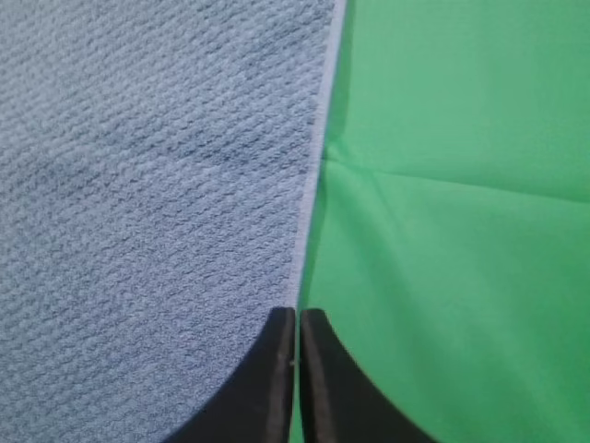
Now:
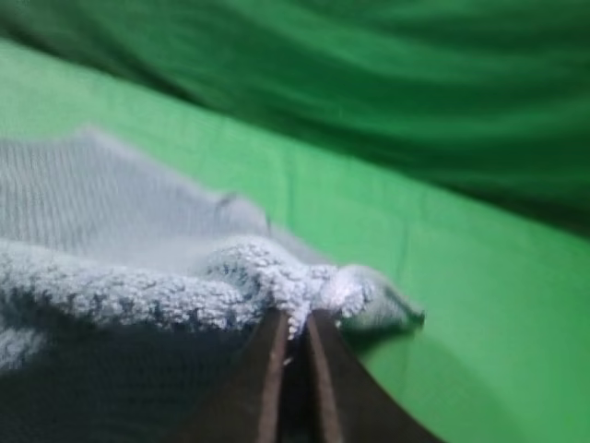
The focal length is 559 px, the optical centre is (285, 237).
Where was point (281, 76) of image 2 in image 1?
out of view
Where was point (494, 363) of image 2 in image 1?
out of view
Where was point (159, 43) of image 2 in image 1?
out of view
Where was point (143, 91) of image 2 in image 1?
out of view
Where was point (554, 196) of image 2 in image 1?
out of view
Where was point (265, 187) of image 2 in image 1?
out of view
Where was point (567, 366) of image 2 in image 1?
out of view
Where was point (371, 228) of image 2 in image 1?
out of view
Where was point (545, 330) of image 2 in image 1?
out of view
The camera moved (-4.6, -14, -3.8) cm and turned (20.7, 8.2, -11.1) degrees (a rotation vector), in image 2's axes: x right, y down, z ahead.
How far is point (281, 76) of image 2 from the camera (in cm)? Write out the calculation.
In image 1: out of view, so can't triangulate
Estimated depth ≈ 57.1 cm
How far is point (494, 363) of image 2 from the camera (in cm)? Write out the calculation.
In image 1: out of view, so can't triangulate
Estimated depth ≈ 47.2 cm
